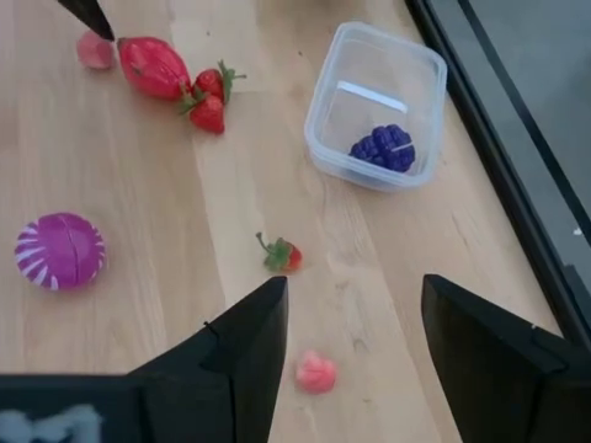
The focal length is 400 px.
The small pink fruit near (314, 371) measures 0.03 m across.
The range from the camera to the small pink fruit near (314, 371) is 0.30 m.
